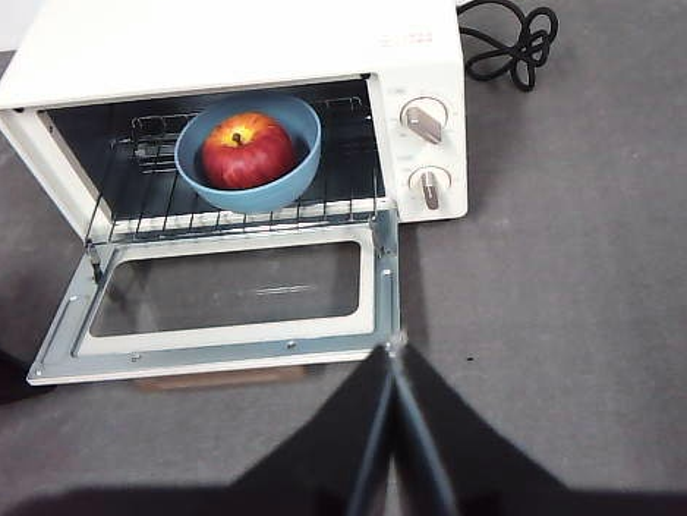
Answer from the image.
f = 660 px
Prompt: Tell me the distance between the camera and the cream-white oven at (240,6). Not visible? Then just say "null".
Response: 54.4cm.

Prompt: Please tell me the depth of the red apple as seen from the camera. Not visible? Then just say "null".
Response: 52.6cm.

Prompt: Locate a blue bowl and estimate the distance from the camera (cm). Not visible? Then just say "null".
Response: (255,189), 51.0cm

